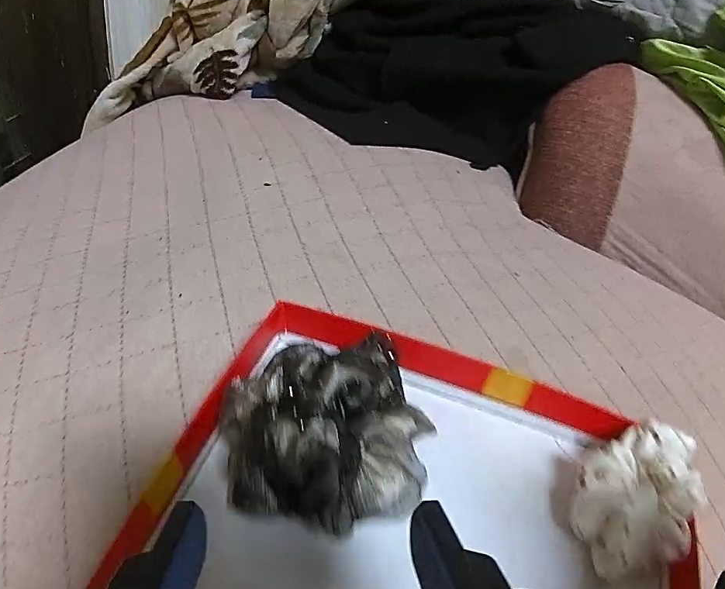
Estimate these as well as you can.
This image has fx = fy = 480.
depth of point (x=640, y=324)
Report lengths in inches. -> 15.0 inches
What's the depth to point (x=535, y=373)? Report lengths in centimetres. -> 30.7 centimetres
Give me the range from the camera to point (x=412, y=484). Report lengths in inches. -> 7.5 inches
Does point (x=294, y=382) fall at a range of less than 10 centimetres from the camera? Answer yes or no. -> No
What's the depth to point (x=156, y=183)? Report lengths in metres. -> 0.432 metres
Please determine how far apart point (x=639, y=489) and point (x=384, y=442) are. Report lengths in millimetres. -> 129 millimetres
